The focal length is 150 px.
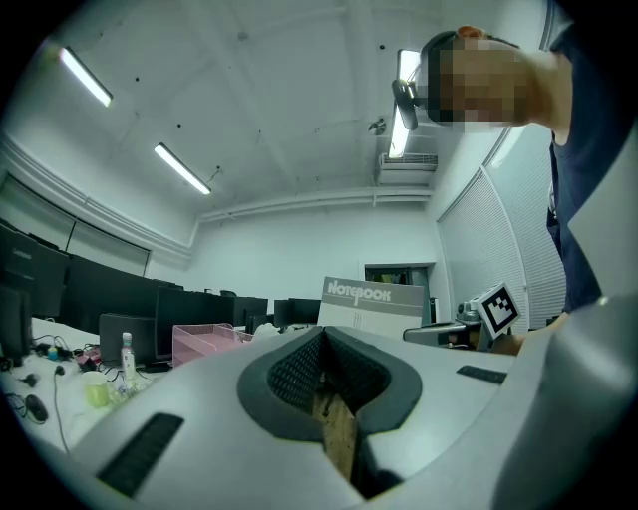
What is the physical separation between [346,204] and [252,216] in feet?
6.87

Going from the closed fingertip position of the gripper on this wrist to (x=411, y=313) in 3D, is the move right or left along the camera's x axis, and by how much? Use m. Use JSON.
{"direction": "right", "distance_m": 0.152}

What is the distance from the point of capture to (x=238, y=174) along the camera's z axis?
259.6 cm

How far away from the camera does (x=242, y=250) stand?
2.97 meters

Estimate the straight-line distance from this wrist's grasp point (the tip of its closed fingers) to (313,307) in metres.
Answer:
2.14

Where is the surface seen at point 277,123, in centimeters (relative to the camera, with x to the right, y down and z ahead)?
(-60.3, -187.3, 169.3)

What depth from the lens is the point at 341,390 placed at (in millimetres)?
78

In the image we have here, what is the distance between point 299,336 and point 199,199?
4.31 m

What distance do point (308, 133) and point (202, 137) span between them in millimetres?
1751

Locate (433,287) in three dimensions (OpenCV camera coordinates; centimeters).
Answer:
(193.2, 56.8, 218.6)

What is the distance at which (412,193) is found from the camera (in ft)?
7.04

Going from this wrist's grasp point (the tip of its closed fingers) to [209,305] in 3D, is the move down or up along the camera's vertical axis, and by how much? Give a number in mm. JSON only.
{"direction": "down", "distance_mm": 245}

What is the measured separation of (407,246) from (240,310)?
2.58m

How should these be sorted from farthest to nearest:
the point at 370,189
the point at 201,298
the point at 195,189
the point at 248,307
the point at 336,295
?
the point at 195,189, the point at 370,189, the point at 248,307, the point at 201,298, the point at 336,295

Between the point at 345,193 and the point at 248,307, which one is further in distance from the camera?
the point at 345,193

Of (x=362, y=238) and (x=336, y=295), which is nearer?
(x=336, y=295)

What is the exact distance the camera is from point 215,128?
5.300ft

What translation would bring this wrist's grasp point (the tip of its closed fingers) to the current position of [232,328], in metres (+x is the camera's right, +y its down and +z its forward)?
(-0.490, 0.357, 0.604)

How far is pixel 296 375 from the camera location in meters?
0.07

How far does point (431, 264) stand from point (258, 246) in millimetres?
3232

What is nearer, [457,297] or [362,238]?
[457,297]

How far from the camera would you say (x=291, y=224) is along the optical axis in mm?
2920

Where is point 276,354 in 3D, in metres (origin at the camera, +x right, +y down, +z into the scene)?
(-0.023, 0.053, 0.069)

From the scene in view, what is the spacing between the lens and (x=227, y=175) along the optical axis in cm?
258.2

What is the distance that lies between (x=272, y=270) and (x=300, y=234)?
849mm

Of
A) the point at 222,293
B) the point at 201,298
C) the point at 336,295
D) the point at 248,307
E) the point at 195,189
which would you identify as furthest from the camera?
the point at 195,189

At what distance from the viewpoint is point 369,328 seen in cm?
24.7
